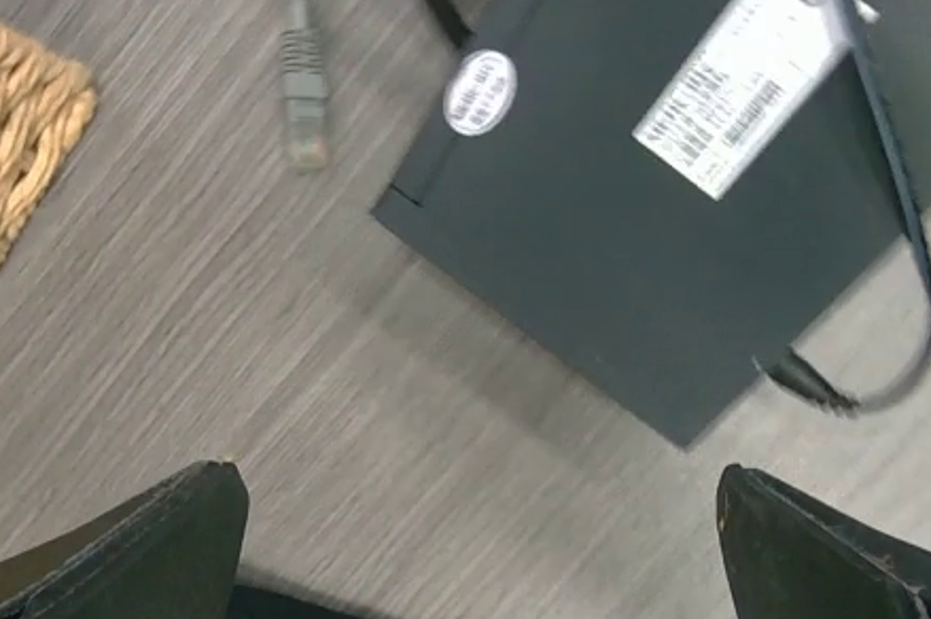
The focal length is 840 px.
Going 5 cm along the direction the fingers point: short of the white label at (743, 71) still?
Yes.

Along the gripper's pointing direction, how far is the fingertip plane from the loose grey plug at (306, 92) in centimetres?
16.6

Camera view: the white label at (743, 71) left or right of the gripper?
right

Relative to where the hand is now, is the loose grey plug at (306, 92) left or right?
left

